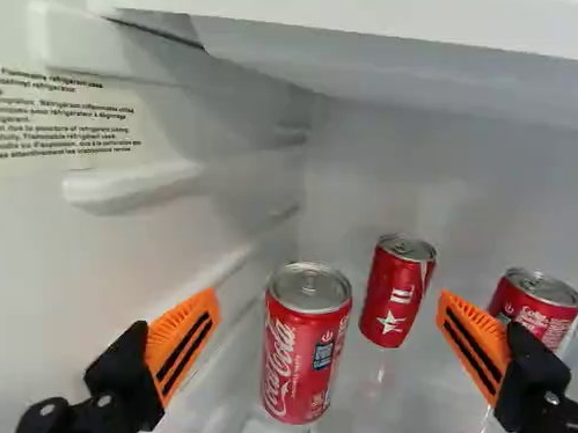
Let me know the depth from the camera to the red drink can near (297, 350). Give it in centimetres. 17cm
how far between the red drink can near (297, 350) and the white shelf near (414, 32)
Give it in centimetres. 17cm
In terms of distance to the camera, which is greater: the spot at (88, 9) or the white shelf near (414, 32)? the spot at (88, 9)
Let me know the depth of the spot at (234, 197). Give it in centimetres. 23cm
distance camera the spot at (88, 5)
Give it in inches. 5in
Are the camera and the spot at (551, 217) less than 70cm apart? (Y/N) Y
